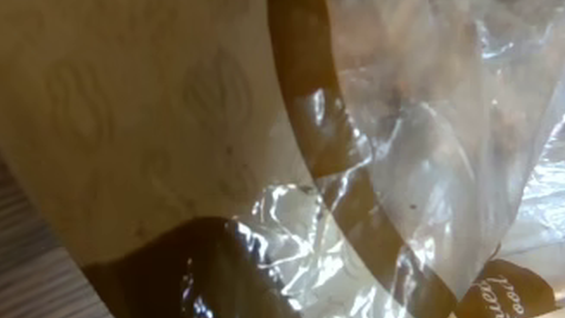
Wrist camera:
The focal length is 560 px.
Which sits further from the lens, the point at (558,116) or the point at (209,73)? Answer in a sentence. That's the point at (558,116).
What distance separates the point at (342,45) from the camera? Tell me briefly. About 0.165 m.
Say whether the point at (527,260) sits closer to the lens than the point at (175,11) does. Answer yes or no. no
What's the depth to the point at (526,71)? Tell me briefly. Somewhere near 0.203 m.
Depth estimate for the point at (555,170), please. Tell me briefly. 0.225 m.
How far is it from the point at (526,71) over to the point at (527,260)? Tell me briefly. Roughly 0.081 m in a straight line.
Please determine how far apart the point at (555,170) and the point at (558,116) are. Tell me briefly. Just about 0.023 m.
